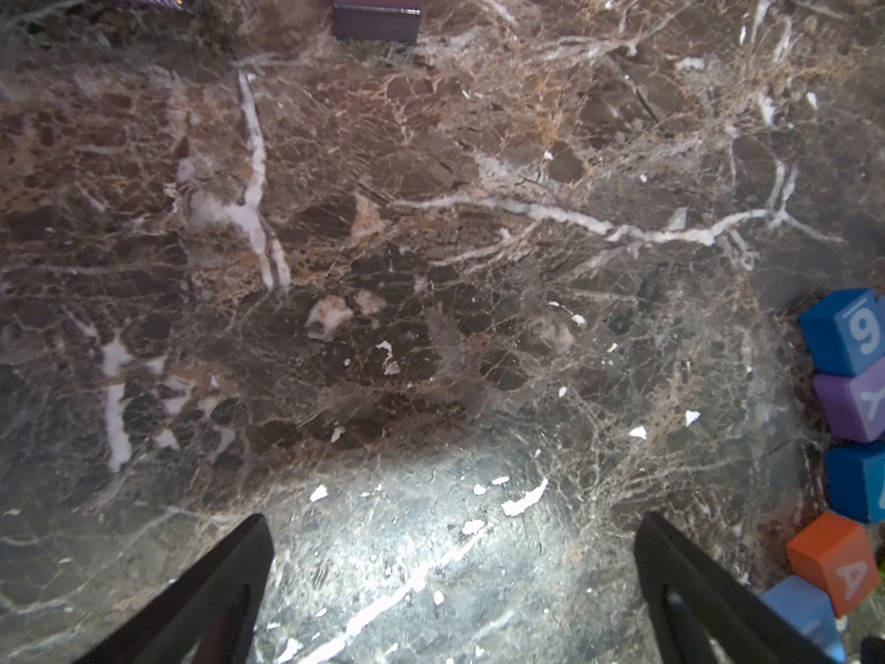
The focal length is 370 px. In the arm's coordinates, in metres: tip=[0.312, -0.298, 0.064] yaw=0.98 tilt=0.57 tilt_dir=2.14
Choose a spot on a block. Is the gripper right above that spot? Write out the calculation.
Block: at (831, 551)
Going straight down, the gripper lands at: (420, 472)
Gap right in the picture ≈ 0.185 m
Gap up in the picture ≈ -0.044 m
Picture right, in the arm's axes = (cos(yaw), sin(yaw)) = (cos(0.98), sin(0.98)) = (0.557, 0.830)
Picture up, in the arm's axes = (-sin(yaw), cos(yaw)) = (-0.830, 0.557)
Move = gap right × picture right + gap up × picture up = 0.185 × (0.557, 0.830) + (-0.044) × (-0.830, 0.557) = (0.140, 0.129) m
Goal = tip + move = (0.312, -0.298) + (0.140, 0.129) = (0.452, -0.169) m
Length of the move = √(0.140² + 0.129²) = 0.190 m
Lined up (within 0.02 m)? 0.190 ≥ 0.02, so no
